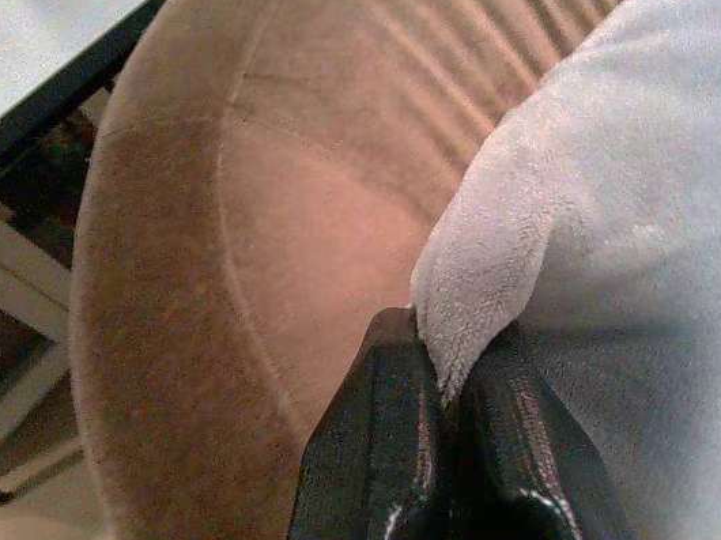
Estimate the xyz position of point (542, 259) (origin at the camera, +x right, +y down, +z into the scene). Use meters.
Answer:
(0.026, -0.002, 0.078)

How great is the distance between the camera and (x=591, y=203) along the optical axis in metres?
0.08

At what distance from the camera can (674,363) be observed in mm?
89

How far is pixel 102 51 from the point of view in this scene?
1.198 ft

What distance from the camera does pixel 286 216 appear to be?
0.984 ft

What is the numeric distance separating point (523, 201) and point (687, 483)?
0.05 metres

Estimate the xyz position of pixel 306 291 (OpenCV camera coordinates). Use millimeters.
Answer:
(-27, 11, 285)

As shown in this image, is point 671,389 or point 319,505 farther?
point 671,389

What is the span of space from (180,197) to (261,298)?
0.07m

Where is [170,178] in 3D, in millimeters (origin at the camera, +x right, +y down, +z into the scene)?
(-97, -47, 291)

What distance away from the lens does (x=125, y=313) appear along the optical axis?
0.28m

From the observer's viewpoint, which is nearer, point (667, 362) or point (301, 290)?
point (667, 362)

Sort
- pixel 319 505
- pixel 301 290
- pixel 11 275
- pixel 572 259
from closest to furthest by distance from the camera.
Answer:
pixel 319 505 < pixel 572 259 < pixel 301 290 < pixel 11 275

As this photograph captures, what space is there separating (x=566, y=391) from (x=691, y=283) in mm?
27

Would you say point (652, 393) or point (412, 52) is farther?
point (412, 52)

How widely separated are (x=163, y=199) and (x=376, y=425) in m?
0.25

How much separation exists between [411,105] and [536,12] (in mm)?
124

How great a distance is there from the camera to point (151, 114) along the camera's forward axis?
309mm

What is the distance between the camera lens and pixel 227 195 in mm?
292

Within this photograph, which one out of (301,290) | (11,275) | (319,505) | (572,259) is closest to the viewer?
(319,505)

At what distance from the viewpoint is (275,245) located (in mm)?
290

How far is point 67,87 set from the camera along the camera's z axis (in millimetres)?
358

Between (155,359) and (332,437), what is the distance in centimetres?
22.2
